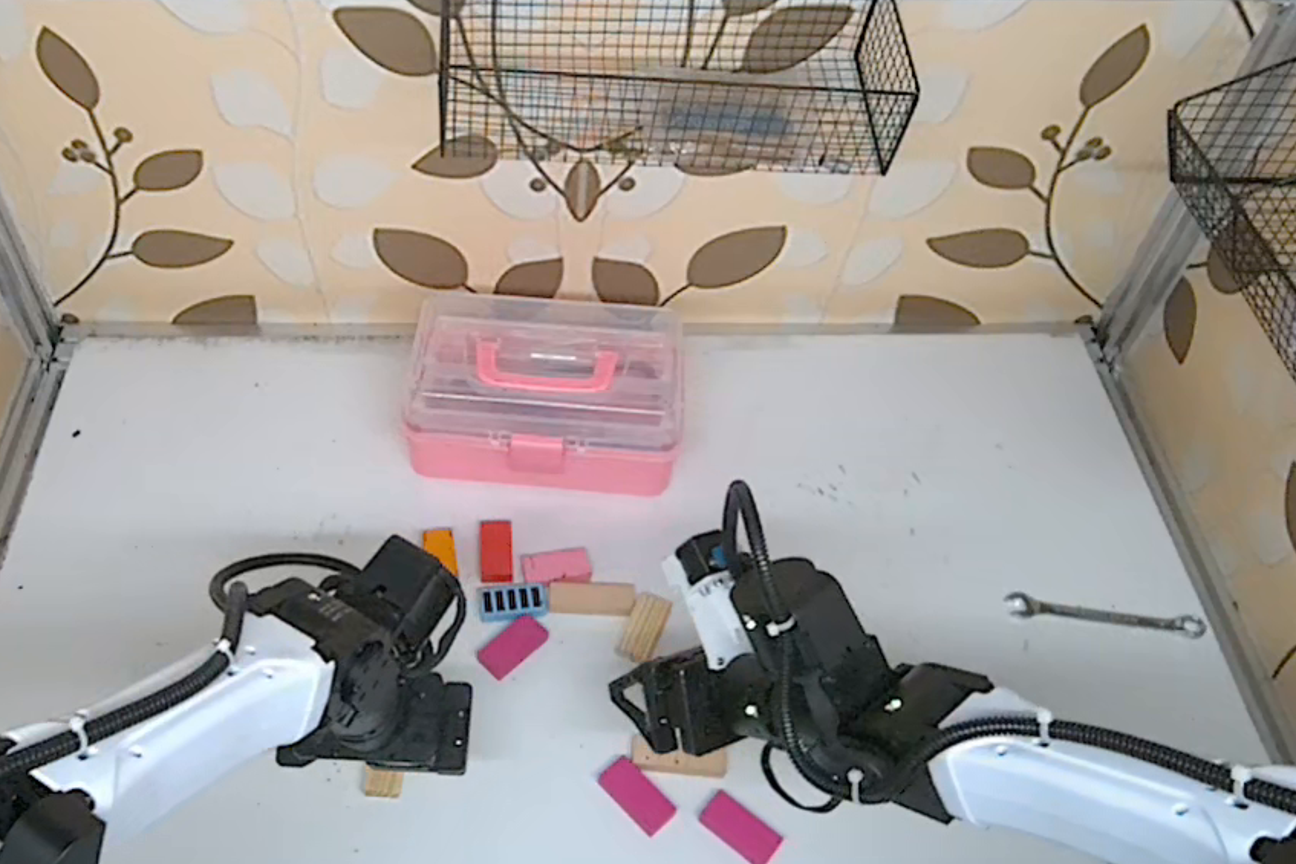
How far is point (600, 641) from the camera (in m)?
0.98
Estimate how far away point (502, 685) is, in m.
0.97
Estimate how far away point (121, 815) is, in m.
0.48
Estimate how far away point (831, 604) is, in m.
0.67
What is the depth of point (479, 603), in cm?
101.1
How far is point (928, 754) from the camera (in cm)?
60.0
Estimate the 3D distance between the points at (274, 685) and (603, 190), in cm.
70.2
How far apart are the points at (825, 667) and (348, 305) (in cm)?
73.7
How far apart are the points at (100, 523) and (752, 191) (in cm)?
72.0
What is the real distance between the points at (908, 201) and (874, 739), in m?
0.68
